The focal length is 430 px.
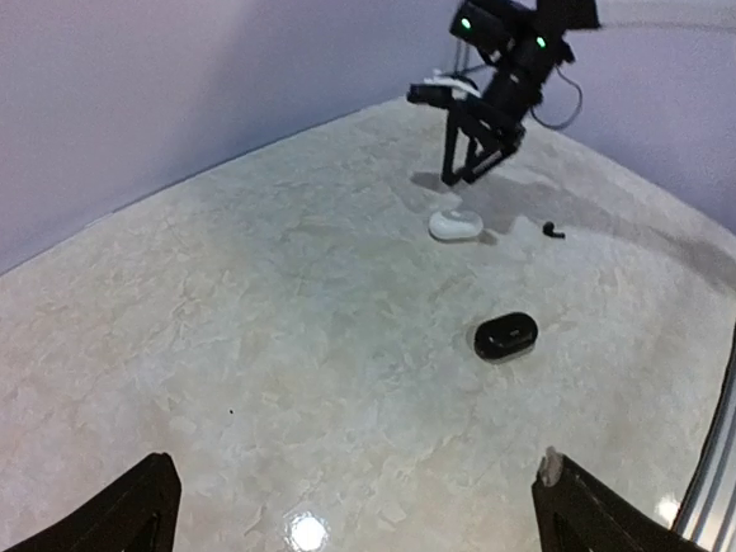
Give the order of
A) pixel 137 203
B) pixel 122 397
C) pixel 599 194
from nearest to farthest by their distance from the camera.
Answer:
pixel 122 397 → pixel 137 203 → pixel 599 194

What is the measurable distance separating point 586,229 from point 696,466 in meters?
0.34

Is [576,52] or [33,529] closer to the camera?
[33,529]

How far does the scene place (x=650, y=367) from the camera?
1.268 feet

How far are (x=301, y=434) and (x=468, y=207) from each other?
0.37 meters

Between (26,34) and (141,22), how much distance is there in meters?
0.15

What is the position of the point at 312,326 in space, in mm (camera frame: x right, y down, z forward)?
(-53, 49, 410)

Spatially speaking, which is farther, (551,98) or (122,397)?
(551,98)

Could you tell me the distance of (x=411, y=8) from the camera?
0.71 metres

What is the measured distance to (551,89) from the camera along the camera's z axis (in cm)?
77.3

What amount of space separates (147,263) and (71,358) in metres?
0.14

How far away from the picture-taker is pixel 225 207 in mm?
533

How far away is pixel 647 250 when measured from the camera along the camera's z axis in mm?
521

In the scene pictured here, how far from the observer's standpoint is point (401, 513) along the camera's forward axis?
29.0cm

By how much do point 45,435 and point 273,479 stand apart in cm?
21.9

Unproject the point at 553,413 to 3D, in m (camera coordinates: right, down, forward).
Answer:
(0.167, 0.123, 0.352)

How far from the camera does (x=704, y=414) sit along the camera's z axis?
343mm

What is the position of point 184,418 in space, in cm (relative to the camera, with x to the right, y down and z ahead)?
(-15.5, 12.2, 33.2)

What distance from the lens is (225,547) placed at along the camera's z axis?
0.856 feet

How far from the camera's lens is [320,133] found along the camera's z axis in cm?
68.1

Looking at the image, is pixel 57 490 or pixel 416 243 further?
pixel 416 243

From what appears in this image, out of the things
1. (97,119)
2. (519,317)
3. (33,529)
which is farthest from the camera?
(97,119)

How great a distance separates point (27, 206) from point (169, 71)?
25.8cm
